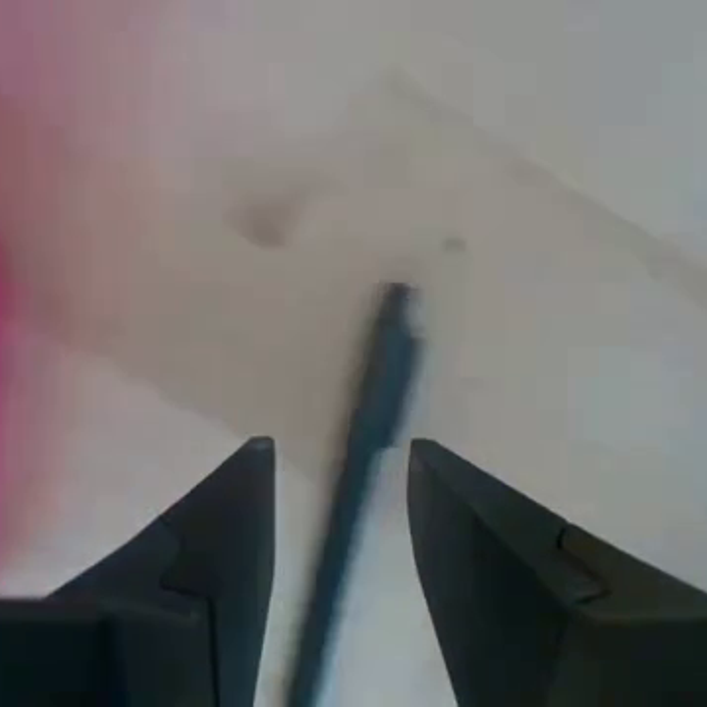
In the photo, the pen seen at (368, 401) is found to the right of the gripper.
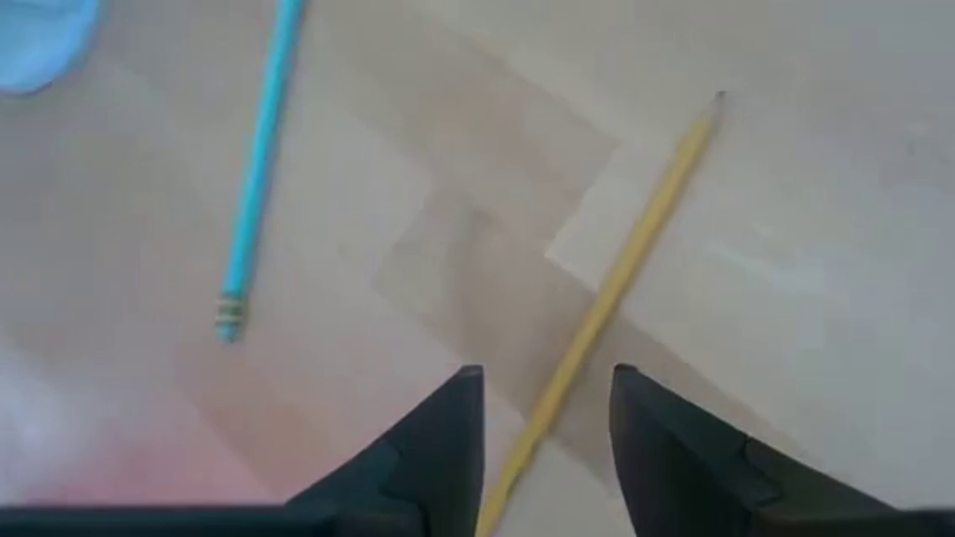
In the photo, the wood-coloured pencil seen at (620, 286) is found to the right of the gripper.
